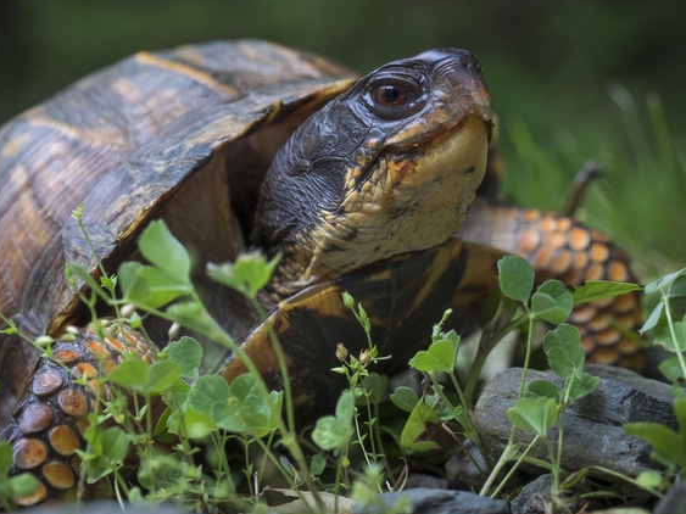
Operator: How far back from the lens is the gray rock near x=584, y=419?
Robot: 23.0 cm
